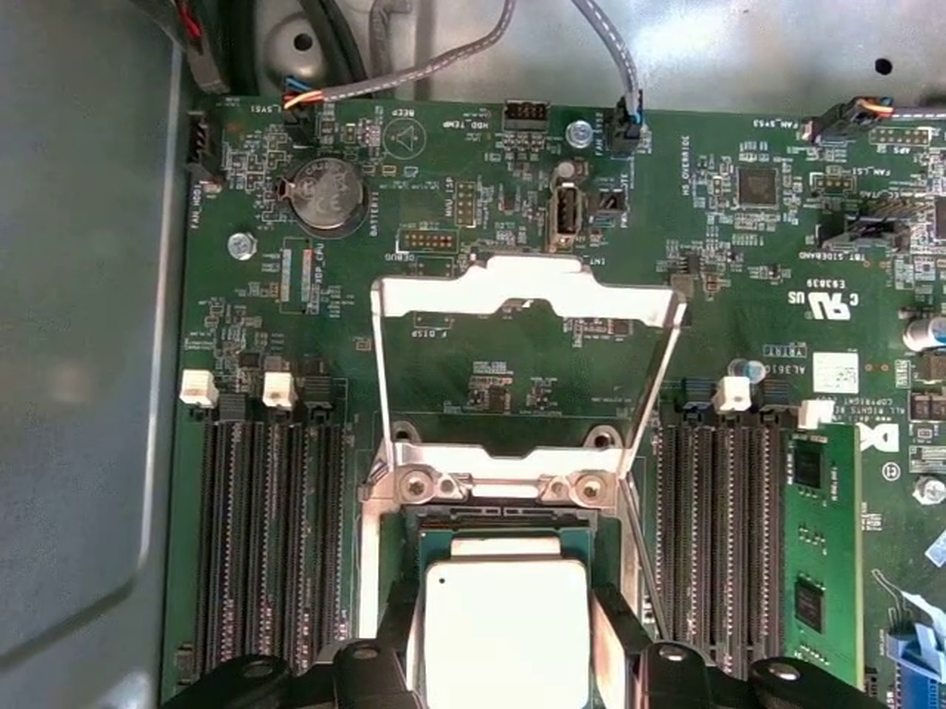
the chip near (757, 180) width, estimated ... 1 cm
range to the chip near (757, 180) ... 17 cm
